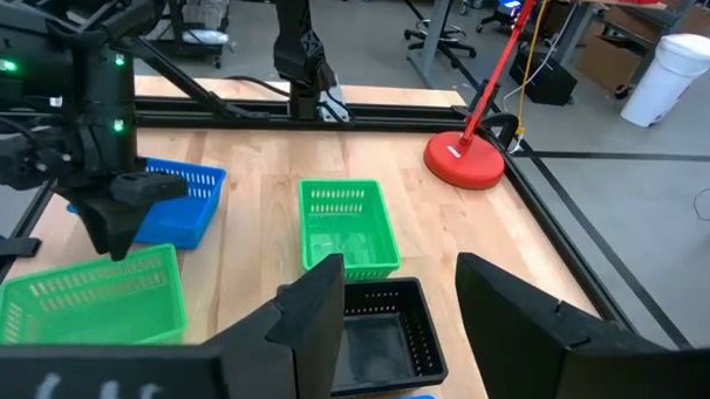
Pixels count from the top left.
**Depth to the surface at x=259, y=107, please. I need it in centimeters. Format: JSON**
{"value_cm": 71.5}

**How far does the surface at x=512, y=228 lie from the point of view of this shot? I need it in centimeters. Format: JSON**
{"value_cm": 58.6}

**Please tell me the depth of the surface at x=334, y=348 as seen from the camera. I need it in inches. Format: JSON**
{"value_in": 3.4}

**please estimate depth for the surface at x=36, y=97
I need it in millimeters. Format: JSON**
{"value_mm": 302}

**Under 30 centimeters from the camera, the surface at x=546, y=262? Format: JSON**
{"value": false}

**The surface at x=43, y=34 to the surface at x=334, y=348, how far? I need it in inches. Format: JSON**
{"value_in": 13.6}

